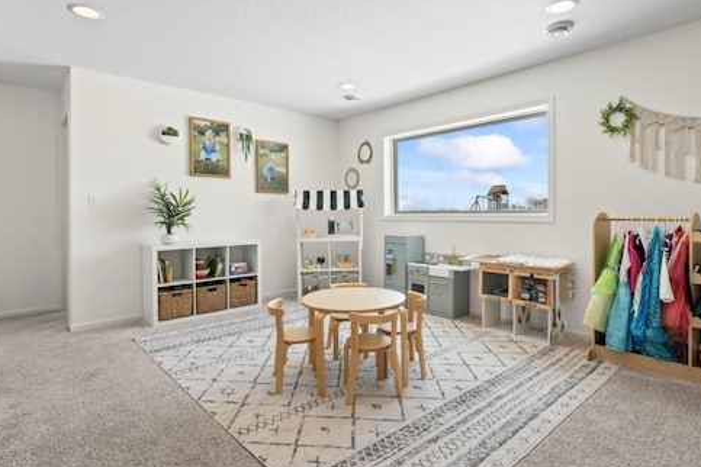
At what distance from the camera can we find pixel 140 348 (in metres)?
3.50

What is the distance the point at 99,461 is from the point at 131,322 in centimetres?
261

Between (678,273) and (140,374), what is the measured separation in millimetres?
3673

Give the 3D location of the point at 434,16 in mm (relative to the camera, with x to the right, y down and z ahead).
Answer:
(592, -1516, 2741)

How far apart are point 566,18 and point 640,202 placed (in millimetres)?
1529

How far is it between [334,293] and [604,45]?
2.98 metres

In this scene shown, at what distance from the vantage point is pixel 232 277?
460 centimetres

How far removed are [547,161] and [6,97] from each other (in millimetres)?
5573

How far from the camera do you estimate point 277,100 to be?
497 cm

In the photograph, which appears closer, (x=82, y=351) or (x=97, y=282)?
(x=82, y=351)

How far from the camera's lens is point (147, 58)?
3.66 meters

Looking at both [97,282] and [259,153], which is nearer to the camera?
[97,282]

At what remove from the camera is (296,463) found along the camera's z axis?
189 centimetres

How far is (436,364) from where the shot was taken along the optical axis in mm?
2997

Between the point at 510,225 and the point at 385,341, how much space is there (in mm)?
2090

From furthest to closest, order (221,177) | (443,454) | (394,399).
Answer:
1. (221,177)
2. (394,399)
3. (443,454)

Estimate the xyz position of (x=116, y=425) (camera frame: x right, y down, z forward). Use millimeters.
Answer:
(-1212, 997, 2272)

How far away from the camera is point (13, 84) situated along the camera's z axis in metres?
4.47

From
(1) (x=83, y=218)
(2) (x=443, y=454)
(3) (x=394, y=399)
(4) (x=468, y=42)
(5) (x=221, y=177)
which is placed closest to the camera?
(2) (x=443, y=454)

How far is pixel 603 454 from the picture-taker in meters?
1.86

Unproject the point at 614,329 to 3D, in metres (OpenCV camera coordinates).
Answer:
(1.88, 0.68, 2.83)

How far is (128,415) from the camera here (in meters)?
2.38

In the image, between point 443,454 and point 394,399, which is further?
point 394,399
